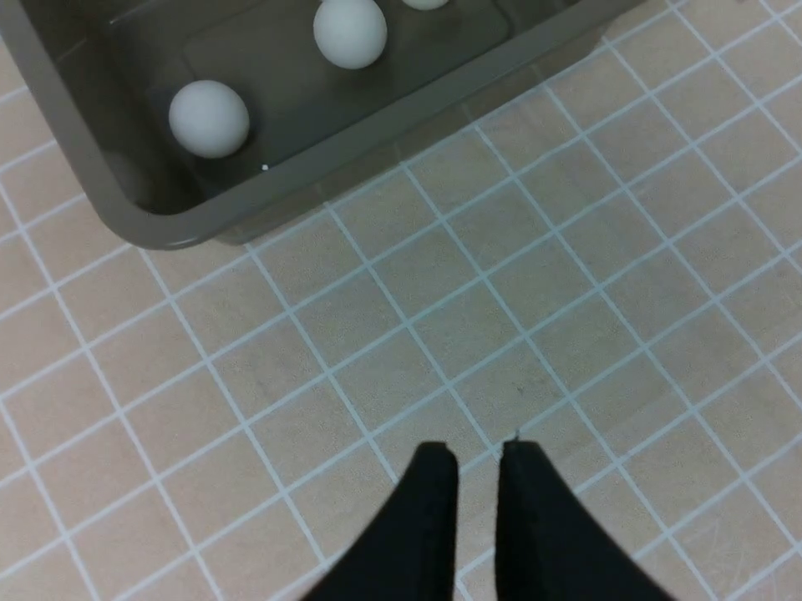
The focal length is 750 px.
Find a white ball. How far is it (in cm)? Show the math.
Position in the image: (208, 109)
Endpoints: (182, 146), (235, 93)
Size in pixels = √((235 − 182)² + (146 − 93)²) = 75 px
Actual size ≈ 3.9 cm
Distance = focal length × actual size / size in pixels = 750 × 3.9 / 75 = 39.0 cm
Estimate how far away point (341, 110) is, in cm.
43.1
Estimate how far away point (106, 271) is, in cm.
40.0
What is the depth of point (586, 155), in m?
0.43
